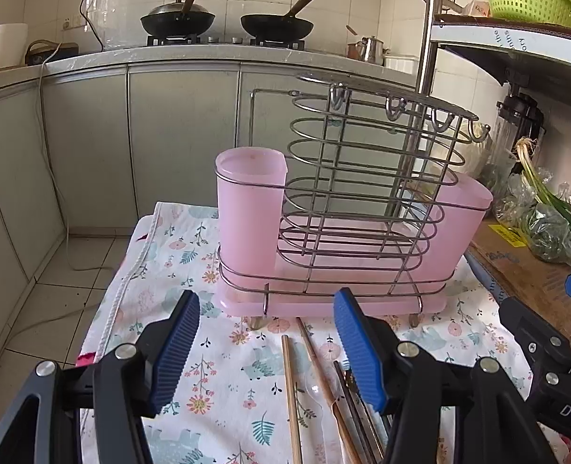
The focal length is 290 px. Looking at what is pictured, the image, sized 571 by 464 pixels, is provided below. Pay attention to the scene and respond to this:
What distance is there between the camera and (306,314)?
29.0 centimetres

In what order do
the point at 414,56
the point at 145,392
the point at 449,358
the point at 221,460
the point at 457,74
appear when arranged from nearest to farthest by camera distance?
the point at 145,392
the point at 221,460
the point at 449,358
the point at 457,74
the point at 414,56

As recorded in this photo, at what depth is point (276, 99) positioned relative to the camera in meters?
0.952

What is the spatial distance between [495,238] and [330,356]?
1.417 ft

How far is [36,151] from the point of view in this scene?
0.761 meters

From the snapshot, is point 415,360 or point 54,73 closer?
point 415,360

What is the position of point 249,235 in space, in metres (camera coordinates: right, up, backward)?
(-0.031, -0.003, -0.251)

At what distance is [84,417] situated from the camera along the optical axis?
16.6cm

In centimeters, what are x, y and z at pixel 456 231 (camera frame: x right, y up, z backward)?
(17.4, -0.1, -26.0)

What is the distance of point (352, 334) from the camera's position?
9.6 cm

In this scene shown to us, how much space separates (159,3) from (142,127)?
81.6 centimetres

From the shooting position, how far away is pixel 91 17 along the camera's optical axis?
3.160 ft

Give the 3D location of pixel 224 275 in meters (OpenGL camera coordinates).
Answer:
(-0.062, -0.045, -0.293)

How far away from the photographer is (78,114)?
805 mm

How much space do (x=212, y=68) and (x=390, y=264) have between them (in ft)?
2.816

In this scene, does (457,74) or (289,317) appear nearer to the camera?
(289,317)

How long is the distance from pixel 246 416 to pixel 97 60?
1.089 meters

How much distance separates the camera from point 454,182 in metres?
0.241

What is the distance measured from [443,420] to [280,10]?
5.474 feet

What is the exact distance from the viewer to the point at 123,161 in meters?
0.953

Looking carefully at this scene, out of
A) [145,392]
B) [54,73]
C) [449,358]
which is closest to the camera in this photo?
[145,392]

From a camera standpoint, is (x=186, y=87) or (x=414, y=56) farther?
(x=414, y=56)

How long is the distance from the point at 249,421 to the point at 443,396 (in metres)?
0.201
